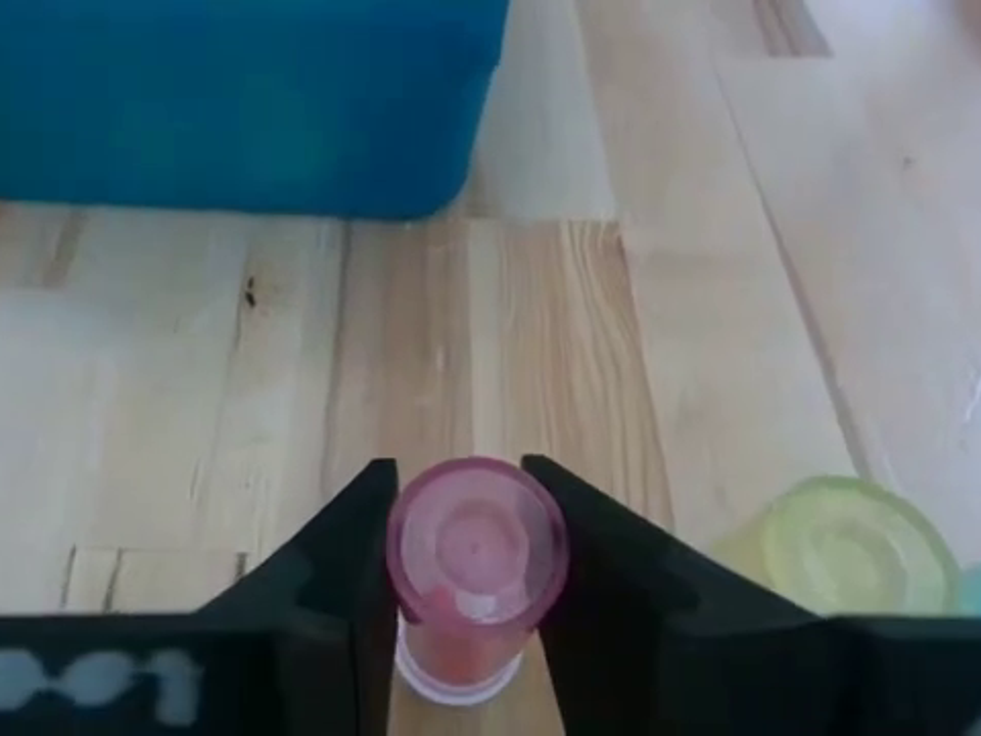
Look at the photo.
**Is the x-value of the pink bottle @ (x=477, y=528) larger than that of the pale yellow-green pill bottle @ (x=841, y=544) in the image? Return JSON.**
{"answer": "no"}

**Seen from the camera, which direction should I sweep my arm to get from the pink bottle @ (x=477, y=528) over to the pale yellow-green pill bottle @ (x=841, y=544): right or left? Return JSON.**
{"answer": "right"}

